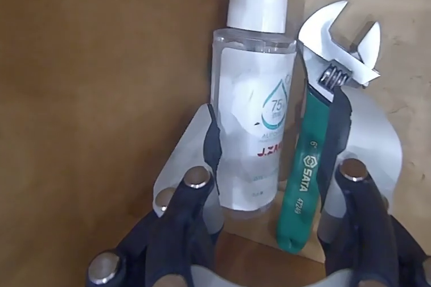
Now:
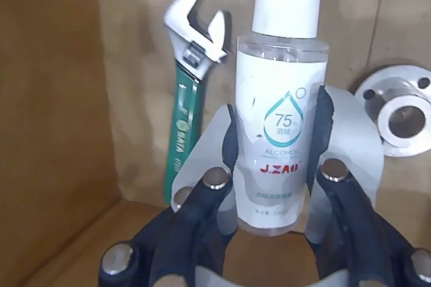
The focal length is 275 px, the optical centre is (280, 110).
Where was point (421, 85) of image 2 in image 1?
out of view
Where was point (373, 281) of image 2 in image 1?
on the gripper
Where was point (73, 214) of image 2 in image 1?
hidden
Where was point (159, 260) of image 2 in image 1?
on the gripper
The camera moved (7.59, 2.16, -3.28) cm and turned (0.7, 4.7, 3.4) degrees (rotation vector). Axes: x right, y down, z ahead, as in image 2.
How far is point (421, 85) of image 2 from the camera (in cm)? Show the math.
Match in image 1: out of view, so can't triangulate
Depth ≈ 14.8 cm
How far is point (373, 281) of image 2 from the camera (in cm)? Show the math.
Match in image 1: it moves with the camera, so can't triangulate
Depth ≈ 5.8 cm
